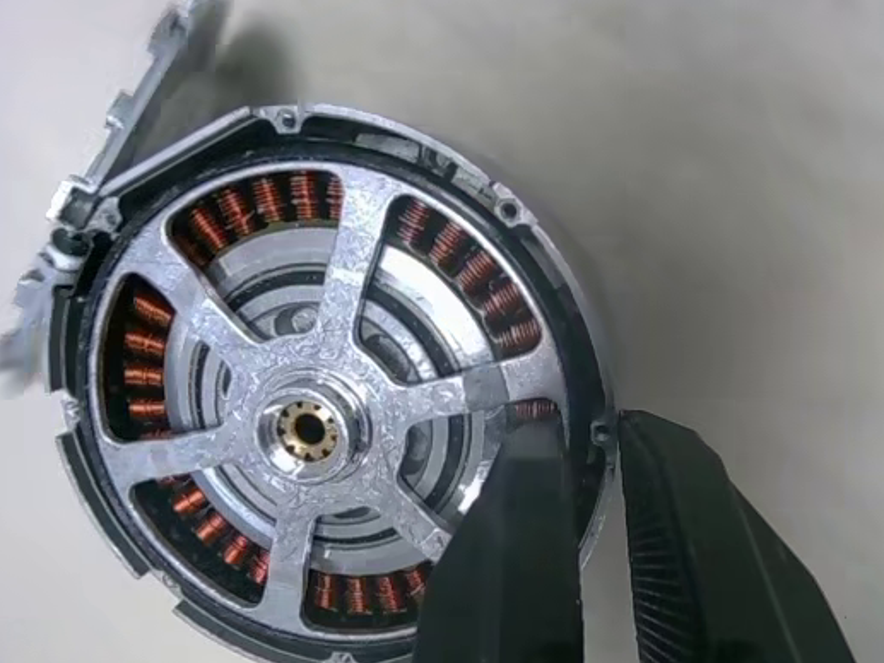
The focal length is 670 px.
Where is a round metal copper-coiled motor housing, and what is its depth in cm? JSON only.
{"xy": [320, 269], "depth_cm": 10.0}
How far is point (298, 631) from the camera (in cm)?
10.5
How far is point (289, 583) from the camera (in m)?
0.104
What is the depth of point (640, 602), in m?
0.082
